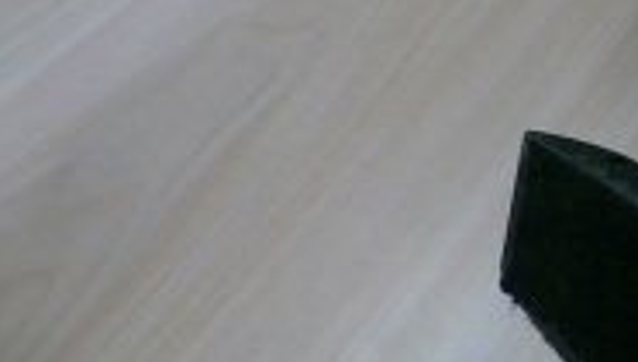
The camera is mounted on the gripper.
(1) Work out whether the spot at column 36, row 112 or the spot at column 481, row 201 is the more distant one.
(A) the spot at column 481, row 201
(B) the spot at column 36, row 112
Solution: A
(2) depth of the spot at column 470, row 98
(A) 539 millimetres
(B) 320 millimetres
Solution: B
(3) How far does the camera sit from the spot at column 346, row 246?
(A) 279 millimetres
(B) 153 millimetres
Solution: A
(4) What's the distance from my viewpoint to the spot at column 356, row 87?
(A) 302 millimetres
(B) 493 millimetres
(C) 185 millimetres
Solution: A
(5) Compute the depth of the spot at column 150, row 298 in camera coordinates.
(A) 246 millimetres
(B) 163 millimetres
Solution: A
